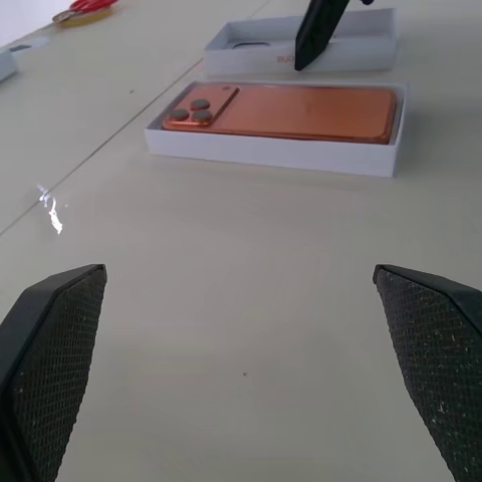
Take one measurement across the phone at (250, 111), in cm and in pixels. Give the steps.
Actual span ≈ 16.0 cm
Edges: (173, 109), (395, 116)
Span in the image = √((395 − 173)² + (116 − 109)²) = 222 px
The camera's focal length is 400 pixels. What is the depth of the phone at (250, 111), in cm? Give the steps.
Depth = focal length × actual span ÷ span in the image = 400 × 16.0 ÷ 222 = 28.8 cm
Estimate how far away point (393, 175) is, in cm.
23.9
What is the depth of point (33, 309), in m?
0.07
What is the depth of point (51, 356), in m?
0.07
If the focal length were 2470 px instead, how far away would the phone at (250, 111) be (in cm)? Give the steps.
Depth = focal length × actual span ÷ span in the image = 2470 × 16.0 ÷ 222 = 178.0 cm
